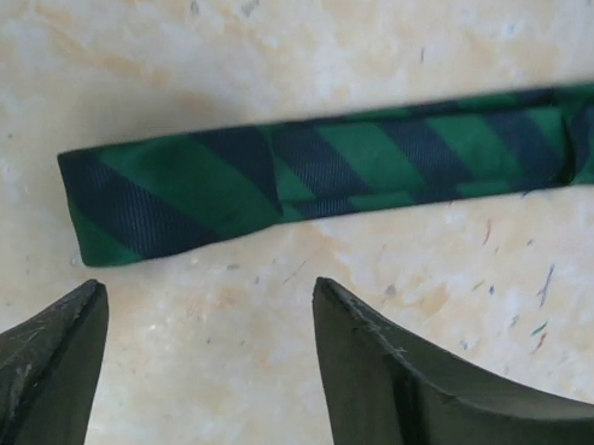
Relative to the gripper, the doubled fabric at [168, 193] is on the left.
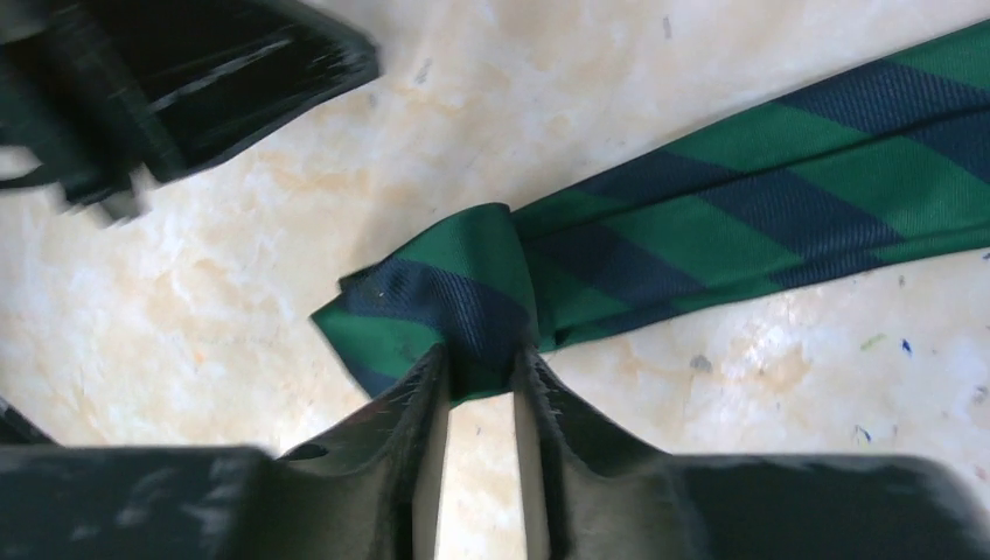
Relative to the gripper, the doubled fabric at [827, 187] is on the right.
